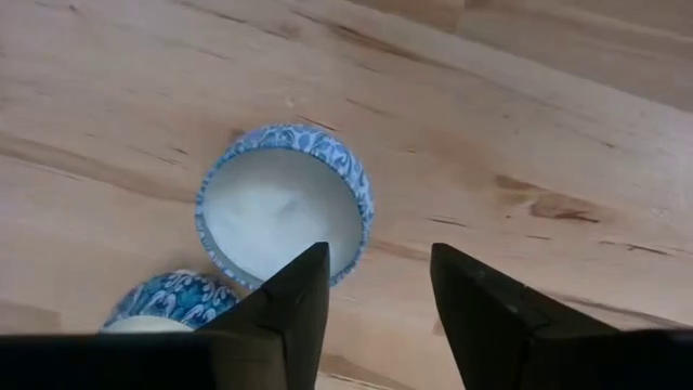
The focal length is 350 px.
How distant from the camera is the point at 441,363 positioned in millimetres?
190

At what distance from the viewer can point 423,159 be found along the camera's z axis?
0.148 m

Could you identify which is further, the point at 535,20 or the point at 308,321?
the point at 535,20

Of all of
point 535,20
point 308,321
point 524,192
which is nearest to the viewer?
point 308,321

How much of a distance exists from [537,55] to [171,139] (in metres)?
0.150

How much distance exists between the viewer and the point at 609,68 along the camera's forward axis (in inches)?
5.19

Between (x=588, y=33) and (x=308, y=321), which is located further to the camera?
(x=588, y=33)

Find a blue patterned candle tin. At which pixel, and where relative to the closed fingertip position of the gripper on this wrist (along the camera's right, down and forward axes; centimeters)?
(284, 206), offset (-3.5, -1.5, 1.7)

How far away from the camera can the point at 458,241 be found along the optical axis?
0.162 m

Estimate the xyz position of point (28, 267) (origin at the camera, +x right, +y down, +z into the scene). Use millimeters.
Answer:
(-163, 36, 174)

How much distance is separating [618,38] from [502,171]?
6.3 centimetres

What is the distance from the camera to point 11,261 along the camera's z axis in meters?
0.173

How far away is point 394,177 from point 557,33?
0.081m

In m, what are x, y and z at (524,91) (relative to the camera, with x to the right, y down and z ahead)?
(0.067, -0.041, 0.136)

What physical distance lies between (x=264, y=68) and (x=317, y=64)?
2.1 centimetres

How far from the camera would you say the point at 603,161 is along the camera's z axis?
14.6cm

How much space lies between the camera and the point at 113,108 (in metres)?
0.143

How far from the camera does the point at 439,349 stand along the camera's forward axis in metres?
0.186
